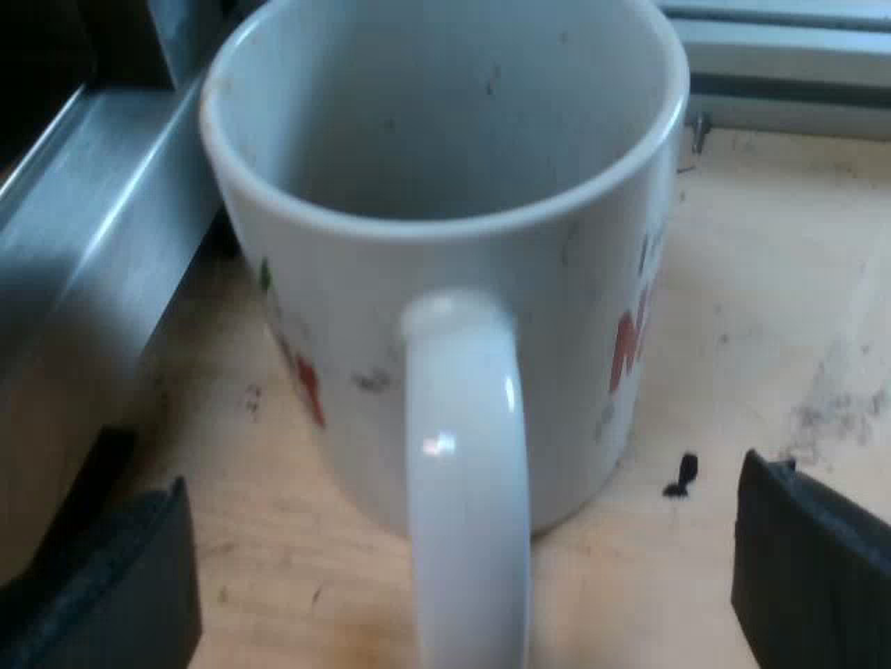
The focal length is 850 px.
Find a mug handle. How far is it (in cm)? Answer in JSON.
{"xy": [465, 435], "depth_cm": 11.2}
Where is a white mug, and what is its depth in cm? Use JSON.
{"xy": [447, 173], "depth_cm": 20.4}
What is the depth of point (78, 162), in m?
0.203
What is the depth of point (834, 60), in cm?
26.2
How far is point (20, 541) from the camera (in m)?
0.175
